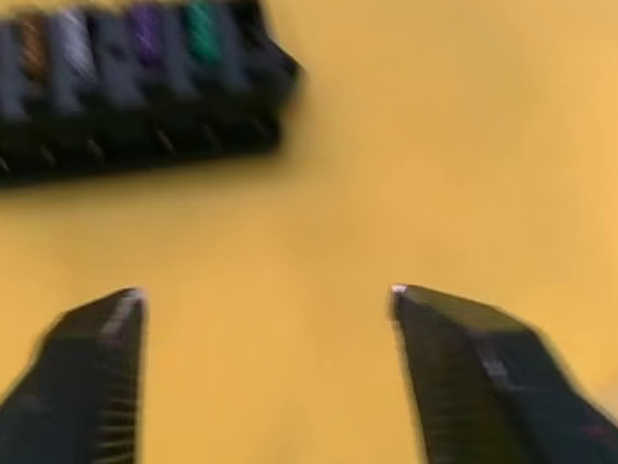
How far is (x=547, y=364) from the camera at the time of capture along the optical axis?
74 mm

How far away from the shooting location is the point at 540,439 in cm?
6.6

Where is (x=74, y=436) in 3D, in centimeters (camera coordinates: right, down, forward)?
(-2.2, 1.9, 6.1)

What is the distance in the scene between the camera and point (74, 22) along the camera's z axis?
0.187 metres

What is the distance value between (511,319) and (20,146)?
14.8cm

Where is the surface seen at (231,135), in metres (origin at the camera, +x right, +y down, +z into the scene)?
(-0.023, -0.028, 0.202)

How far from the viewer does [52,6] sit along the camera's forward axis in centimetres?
22.4

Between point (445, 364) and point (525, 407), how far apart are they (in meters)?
0.017

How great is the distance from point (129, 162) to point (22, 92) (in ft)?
0.115

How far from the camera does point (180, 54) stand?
0.192 metres

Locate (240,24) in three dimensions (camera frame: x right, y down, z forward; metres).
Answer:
(-0.020, -0.060, 0.201)

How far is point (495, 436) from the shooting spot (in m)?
0.071

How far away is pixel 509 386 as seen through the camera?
0.234 ft

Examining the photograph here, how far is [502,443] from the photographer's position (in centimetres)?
7.0

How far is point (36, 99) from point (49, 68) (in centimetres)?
1.1

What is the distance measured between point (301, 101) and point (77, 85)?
75 millimetres

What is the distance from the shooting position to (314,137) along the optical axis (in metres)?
0.222
